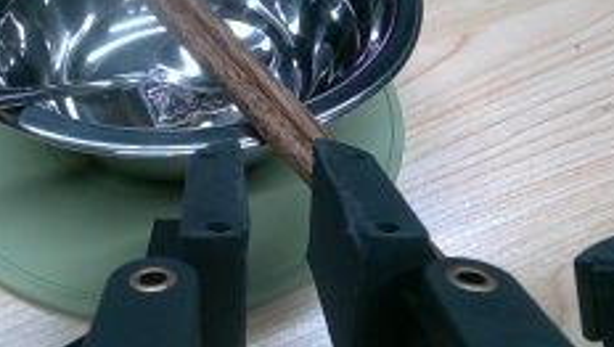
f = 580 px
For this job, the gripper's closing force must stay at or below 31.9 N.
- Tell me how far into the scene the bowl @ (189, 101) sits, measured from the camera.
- 18.1 cm from the camera.
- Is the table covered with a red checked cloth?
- No, its surface is bare.
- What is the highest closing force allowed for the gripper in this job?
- The highest closing force allowed is 31.9 N.
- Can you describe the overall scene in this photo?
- A shiny metal bowl sits on a round green mat on a light wood-grain table. A metal utensil with an ornate pattern is in the bowl, and brown wooden sticks that look like chopsticks lie across its rim. Black gripper fingers reach in from the bottom of the view.
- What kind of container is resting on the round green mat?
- Bowl
